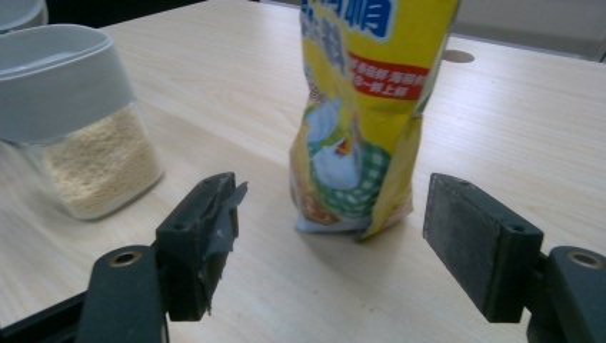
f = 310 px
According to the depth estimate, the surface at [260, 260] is 19 cm from the camera.
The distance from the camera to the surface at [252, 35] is 50 cm.
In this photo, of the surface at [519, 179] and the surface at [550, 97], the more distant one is the surface at [550, 97].
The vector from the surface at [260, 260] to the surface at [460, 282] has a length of 12 cm.
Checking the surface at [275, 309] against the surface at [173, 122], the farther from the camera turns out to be the surface at [173, 122].
